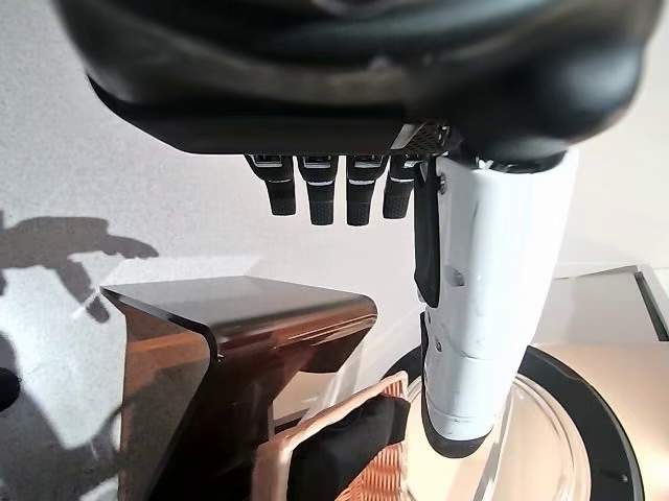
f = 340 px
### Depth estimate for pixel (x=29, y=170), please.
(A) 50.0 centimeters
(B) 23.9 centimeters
A

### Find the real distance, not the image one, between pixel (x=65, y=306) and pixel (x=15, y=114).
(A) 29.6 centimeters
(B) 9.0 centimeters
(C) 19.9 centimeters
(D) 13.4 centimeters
A

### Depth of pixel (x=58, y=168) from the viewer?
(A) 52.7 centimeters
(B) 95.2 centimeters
A

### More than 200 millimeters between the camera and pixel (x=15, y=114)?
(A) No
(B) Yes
B

